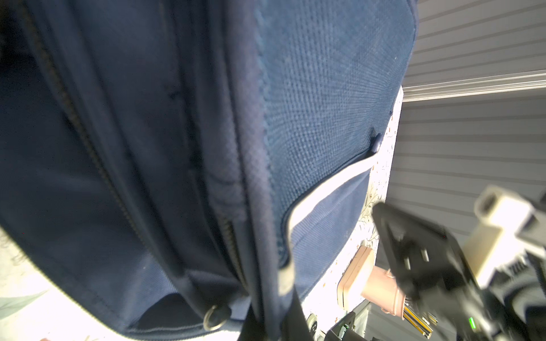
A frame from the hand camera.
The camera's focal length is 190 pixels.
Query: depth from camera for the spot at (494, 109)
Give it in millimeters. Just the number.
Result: 600
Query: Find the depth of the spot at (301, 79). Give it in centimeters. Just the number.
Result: 5.7
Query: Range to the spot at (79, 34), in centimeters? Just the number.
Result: 5.8
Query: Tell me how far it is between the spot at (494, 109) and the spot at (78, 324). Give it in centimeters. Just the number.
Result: 99.0
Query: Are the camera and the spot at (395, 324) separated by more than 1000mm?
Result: nope
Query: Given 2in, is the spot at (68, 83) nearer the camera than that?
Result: nope
